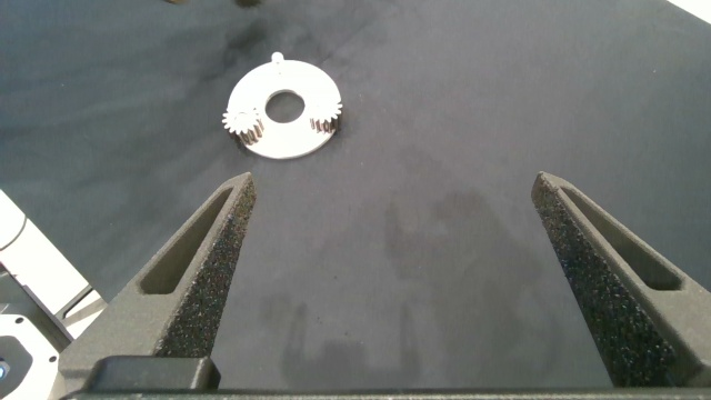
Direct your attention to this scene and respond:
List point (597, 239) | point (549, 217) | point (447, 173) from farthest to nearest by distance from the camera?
point (447, 173) → point (549, 217) → point (597, 239)

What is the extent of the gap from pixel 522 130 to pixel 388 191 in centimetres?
18.8

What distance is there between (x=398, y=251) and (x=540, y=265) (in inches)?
6.10

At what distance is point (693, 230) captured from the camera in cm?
40.6

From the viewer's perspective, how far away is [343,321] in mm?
367

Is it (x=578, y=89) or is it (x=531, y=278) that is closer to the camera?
(x=531, y=278)

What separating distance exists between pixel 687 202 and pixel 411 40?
0.39 metres

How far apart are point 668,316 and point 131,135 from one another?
20.06 inches

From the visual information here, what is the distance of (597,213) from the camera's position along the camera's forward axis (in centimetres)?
10.0

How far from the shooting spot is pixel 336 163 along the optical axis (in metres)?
0.43

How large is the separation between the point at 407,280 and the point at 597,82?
0.37 m

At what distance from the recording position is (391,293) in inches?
14.83

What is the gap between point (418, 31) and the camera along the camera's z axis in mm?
498

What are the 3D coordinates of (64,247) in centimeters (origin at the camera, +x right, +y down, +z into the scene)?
(-32.1, 5.0, 38.8)

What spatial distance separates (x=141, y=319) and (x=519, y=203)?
0.41m

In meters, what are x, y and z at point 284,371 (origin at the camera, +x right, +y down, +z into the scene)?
(-0.074, 0.166, 0.350)

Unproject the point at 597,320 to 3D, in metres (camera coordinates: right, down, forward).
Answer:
(0.059, 0.030, 0.089)

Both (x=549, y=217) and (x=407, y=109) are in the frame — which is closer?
(x=549, y=217)

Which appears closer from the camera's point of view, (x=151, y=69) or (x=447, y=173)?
(x=447, y=173)

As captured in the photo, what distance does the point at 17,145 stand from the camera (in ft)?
1.41

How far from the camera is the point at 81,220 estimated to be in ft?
1.31

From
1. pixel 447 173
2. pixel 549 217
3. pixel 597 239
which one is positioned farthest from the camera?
pixel 447 173

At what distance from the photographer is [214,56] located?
1.568 feet
